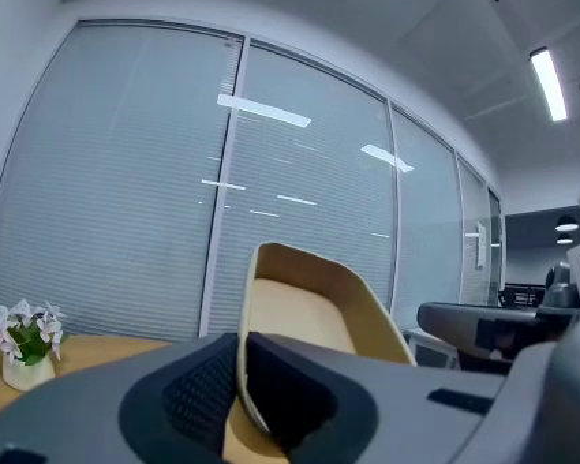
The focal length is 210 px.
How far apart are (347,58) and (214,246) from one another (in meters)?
1.60

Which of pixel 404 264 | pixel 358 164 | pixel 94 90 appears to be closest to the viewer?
pixel 94 90

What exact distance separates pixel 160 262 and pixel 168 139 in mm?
520

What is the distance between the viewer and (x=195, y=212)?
2.498 feet

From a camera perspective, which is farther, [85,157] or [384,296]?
[384,296]

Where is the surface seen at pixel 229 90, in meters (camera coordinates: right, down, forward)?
(-0.259, -0.692, 0.860)

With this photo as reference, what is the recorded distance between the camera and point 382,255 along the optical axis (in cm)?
122.0

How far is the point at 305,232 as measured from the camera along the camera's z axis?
985 mm

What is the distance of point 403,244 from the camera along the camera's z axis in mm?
1314

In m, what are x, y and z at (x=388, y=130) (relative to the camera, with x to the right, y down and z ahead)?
(0.704, -0.694, 1.357)

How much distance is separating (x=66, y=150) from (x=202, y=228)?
0.70 m

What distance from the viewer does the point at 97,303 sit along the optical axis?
0.55 meters

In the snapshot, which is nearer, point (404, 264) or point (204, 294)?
point (204, 294)

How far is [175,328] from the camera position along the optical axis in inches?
27.22

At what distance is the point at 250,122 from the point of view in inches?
35.25

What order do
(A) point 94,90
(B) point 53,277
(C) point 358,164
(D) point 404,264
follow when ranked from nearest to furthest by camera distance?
(B) point 53,277
(A) point 94,90
(C) point 358,164
(D) point 404,264

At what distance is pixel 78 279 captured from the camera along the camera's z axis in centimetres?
52.0

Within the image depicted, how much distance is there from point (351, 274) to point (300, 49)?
1.45 meters

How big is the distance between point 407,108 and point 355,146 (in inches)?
32.66

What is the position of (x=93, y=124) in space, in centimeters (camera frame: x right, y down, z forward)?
(-80.2, -48.1, 56.6)

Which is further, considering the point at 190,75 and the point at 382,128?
the point at 382,128

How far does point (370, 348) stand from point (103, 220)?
89.9 cm

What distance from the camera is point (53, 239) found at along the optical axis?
0.48 m
